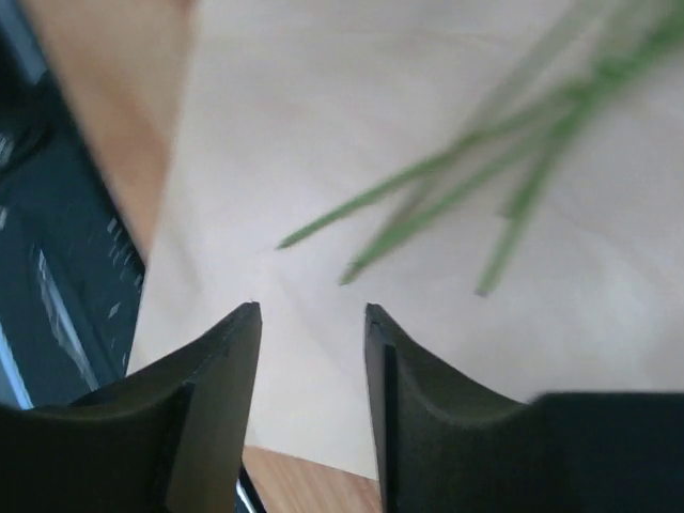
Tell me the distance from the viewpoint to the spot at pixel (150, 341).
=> About 30.0 cm from the camera.
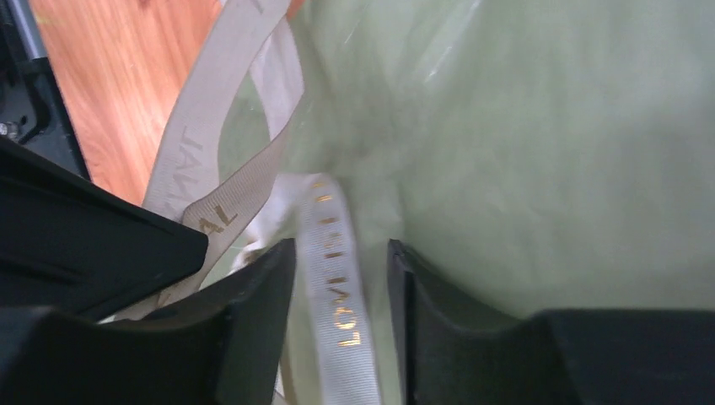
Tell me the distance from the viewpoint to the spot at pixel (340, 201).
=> About 17.3 cm from the camera.
